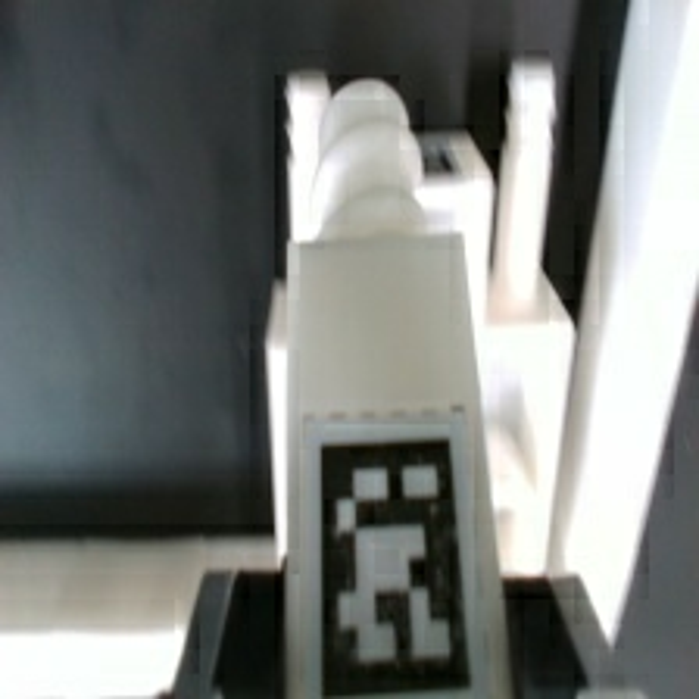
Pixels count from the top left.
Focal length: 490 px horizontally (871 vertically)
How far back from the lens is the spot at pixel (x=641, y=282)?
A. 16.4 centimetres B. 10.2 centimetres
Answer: A. 16.4 centimetres
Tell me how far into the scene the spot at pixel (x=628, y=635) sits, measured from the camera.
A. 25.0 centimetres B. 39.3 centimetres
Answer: A. 25.0 centimetres
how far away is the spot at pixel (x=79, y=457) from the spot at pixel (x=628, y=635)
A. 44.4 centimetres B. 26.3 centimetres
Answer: B. 26.3 centimetres
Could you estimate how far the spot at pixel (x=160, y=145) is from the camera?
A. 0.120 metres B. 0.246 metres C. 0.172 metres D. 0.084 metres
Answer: C. 0.172 metres
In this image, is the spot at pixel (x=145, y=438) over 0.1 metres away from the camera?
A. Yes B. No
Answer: A. Yes
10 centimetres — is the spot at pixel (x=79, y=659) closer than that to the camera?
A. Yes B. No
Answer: B. No
